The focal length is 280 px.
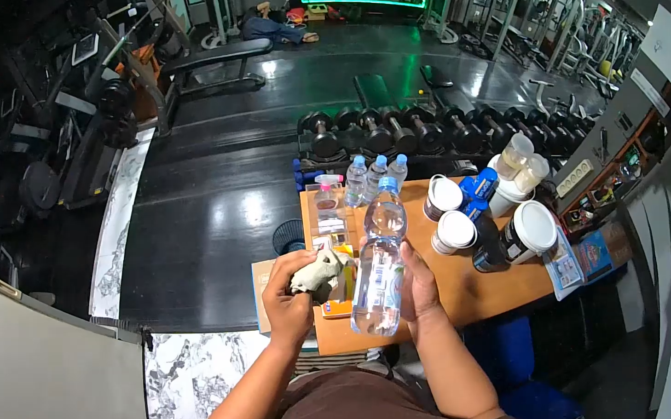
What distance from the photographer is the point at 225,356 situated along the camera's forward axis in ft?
4.53

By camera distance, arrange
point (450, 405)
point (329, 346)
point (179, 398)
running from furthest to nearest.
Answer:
point (179, 398), point (329, 346), point (450, 405)

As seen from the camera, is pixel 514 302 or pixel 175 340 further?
pixel 175 340

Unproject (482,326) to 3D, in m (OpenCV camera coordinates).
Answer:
(0.629, 0.489, 1.009)

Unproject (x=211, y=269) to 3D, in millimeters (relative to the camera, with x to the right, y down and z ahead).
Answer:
(-816, 394, 1716)

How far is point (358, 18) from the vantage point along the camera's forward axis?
3.33m

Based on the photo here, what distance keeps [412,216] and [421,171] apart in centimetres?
90.7

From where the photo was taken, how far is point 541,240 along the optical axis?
2.645ft

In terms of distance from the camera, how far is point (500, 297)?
35.54 inches

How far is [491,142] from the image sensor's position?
1.16 metres

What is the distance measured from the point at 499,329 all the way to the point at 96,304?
2.50 metres

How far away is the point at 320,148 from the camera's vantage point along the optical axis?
1042mm

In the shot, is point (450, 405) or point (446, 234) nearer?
point (450, 405)

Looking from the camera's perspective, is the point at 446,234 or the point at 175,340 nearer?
the point at 446,234

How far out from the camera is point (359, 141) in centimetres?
110.5

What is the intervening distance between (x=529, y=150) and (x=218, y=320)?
174.4 cm

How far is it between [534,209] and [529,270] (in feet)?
0.92

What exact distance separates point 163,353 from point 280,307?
61.81 inches

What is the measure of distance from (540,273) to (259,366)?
43.65 inches

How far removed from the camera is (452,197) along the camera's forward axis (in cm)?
94.8

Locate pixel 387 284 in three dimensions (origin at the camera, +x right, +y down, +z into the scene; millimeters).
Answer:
(70, 100, 363)

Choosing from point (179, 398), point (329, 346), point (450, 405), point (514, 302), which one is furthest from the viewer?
point (179, 398)

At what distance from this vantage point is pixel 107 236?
1.76 m
